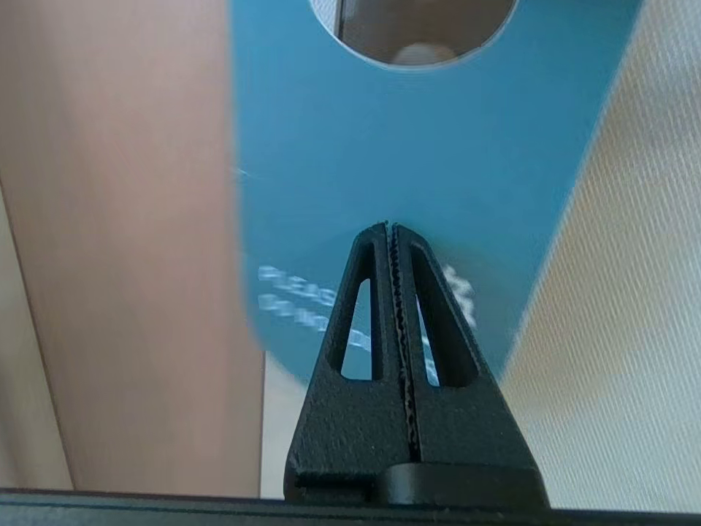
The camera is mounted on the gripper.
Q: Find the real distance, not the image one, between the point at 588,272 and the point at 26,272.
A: 50.4 centimetres.
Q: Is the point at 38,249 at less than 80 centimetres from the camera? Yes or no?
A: Yes.
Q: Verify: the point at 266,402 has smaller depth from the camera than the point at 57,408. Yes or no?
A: Yes.
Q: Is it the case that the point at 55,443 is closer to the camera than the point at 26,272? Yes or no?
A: No.
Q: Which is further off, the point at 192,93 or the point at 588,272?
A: The point at 192,93.
